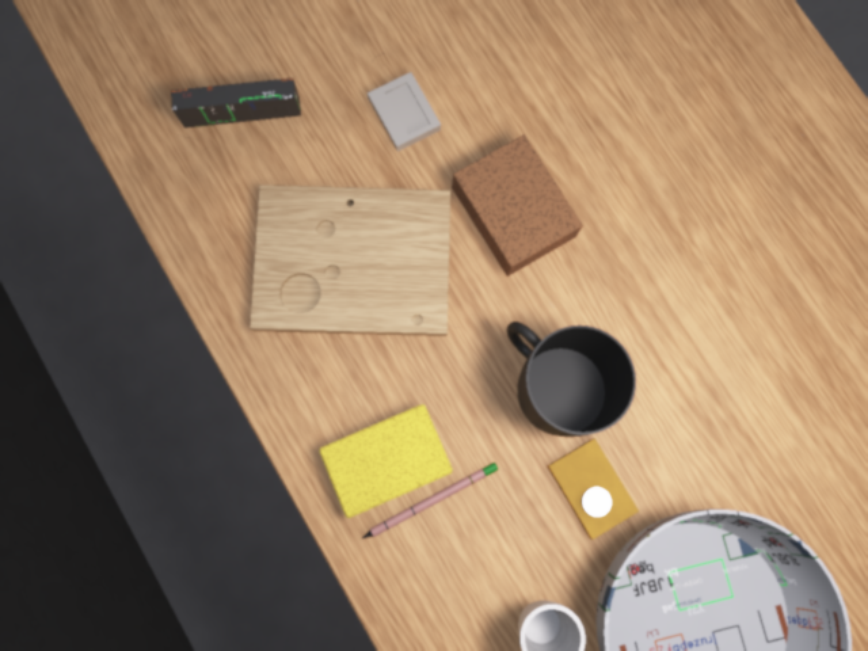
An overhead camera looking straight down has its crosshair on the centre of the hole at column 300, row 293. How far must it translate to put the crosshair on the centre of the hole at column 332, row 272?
37 mm
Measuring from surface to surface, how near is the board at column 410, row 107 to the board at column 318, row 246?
45 mm
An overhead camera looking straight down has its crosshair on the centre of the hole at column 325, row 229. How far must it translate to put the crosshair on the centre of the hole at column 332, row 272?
45 mm
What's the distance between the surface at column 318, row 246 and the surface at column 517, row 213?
198 mm
